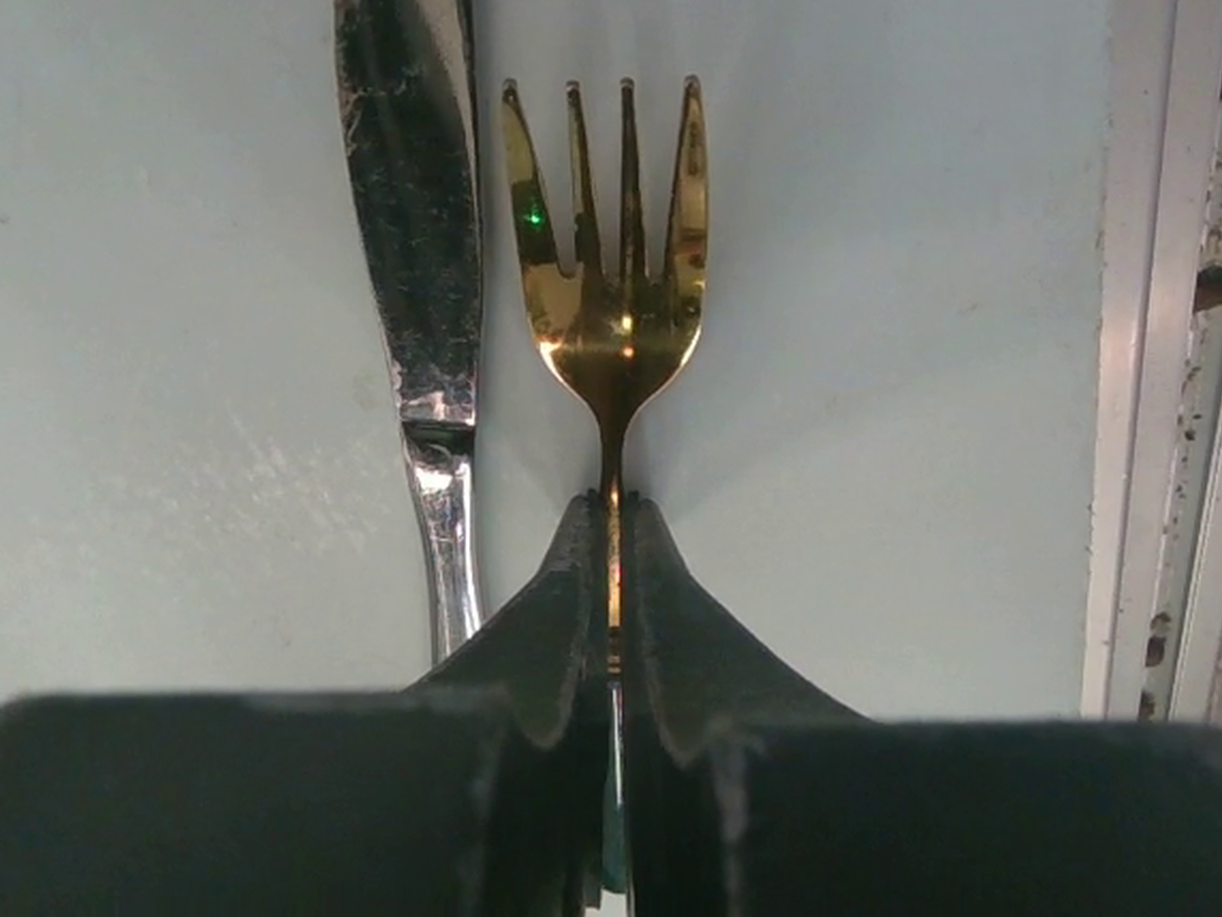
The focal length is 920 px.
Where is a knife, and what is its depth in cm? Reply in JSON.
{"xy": [387, 95], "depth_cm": 10.8}
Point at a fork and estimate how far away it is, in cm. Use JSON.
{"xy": [614, 319], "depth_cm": 12.2}
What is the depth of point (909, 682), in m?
0.175
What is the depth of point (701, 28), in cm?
10.3
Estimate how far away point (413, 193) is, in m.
0.116
